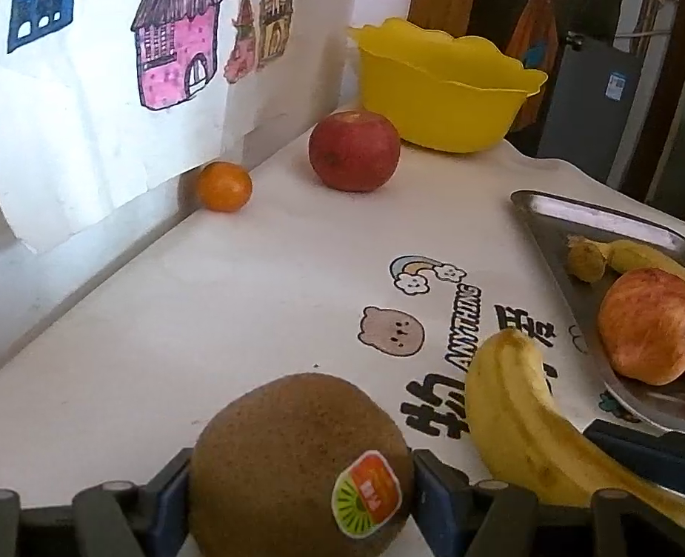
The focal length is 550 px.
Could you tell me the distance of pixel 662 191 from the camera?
2239mm

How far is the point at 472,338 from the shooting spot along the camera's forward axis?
0.909ft

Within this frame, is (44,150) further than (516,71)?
No

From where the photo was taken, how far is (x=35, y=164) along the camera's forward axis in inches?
6.89

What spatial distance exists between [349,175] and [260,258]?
13.1 centimetres

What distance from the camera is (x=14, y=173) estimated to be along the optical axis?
0.166m

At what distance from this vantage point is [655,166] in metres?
2.235

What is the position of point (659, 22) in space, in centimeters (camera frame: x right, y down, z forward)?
(146.2, -120.0, 202.1)

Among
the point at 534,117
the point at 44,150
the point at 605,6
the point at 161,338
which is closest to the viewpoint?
the point at 44,150

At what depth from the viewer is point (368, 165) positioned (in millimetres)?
400

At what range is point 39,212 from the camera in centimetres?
17.7

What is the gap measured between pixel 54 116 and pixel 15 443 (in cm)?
12.1

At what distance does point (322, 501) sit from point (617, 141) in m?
2.210

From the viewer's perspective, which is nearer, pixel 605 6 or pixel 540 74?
pixel 540 74

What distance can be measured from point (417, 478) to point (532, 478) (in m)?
0.054

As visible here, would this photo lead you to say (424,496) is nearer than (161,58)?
Yes

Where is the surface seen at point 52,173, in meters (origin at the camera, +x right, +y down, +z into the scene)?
(-0.108, -0.042, 0.184)

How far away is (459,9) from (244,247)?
497 millimetres

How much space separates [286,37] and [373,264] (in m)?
0.212

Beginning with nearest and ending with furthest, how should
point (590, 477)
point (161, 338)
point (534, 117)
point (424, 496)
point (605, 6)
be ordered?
point (424, 496) < point (590, 477) < point (161, 338) < point (534, 117) < point (605, 6)

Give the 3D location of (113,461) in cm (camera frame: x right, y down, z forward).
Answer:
(-7.6, 6.0, 16.5)

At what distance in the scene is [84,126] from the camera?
7.93 inches

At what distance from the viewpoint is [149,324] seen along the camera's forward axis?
23.0cm
